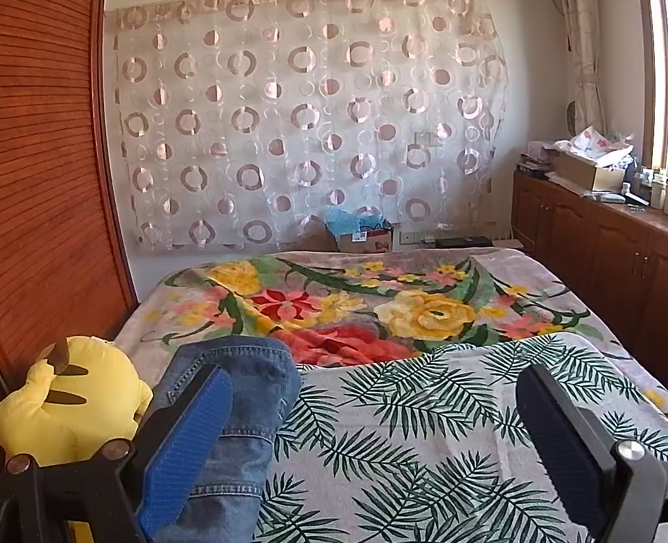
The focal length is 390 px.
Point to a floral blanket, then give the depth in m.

(x=358, y=310), 1.19 metres

